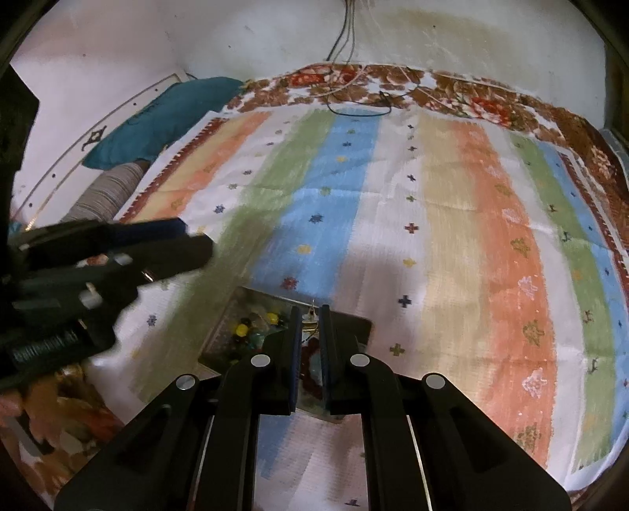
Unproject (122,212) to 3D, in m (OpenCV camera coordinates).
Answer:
(-0.525, -0.121, 0.502)

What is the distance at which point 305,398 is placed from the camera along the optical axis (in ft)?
0.696

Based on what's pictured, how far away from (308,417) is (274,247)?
229 millimetres

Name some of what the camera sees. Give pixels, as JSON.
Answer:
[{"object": "small gold earring", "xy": [311, 315]}]

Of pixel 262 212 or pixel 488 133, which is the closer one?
pixel 262 212

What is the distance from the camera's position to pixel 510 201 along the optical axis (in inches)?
12.71

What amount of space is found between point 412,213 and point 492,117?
0.582m

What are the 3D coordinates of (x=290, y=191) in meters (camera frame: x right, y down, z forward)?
(-0.041, -0.115, 0.414)

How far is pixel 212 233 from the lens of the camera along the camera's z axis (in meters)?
0.377

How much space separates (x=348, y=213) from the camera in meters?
0.358

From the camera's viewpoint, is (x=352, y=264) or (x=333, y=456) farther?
(x=352, y=264)

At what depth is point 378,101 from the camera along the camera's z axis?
61.7 centimetres

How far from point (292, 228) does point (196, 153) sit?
0.472m

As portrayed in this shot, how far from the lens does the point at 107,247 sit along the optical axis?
8.5cm

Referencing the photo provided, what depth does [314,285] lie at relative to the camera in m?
0.297

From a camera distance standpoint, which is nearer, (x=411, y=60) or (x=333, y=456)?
(x=333, y=456)

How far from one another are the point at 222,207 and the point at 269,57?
2.780 ft

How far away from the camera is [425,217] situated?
328mm
